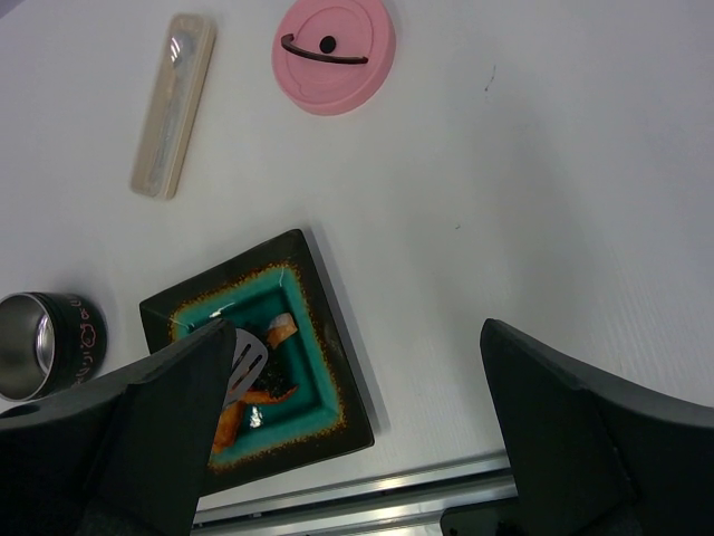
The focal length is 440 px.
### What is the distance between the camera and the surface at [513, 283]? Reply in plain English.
Estimated at 35.7 centimetres.

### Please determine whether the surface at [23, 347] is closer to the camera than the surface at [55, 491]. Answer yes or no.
No.

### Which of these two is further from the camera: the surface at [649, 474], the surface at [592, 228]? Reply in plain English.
the surface at [592, 228]

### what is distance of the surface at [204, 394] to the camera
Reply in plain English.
12.2 centimetres.

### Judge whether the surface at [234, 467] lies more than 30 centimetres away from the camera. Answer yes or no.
Yes.

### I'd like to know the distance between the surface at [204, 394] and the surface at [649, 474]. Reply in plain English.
Looks like 10.5 centimetres.

